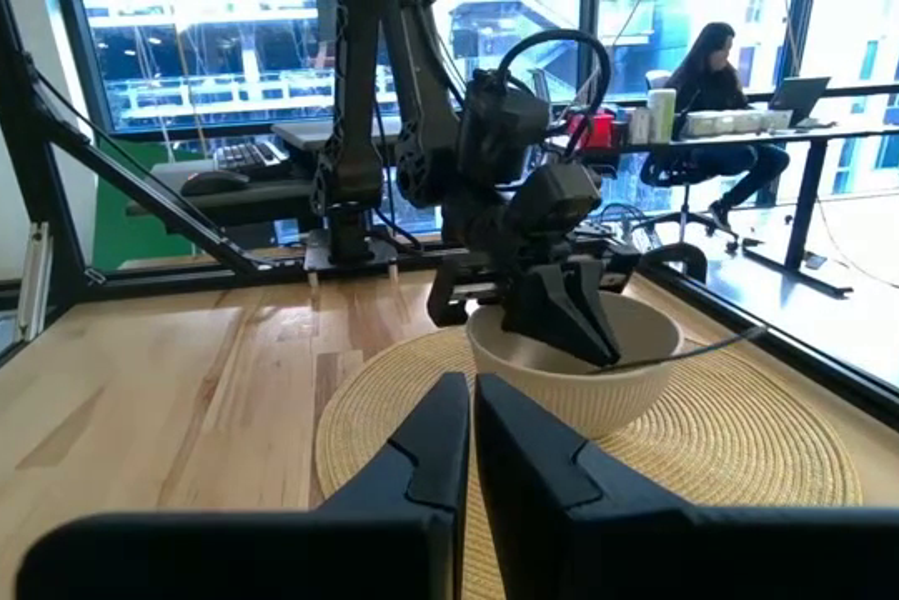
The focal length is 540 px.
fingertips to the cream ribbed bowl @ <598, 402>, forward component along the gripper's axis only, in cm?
~17.7 cm
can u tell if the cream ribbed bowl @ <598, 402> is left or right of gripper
right
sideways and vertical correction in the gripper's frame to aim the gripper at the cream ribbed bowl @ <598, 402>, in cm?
right: 9.0 cm, down: 10.9 cm
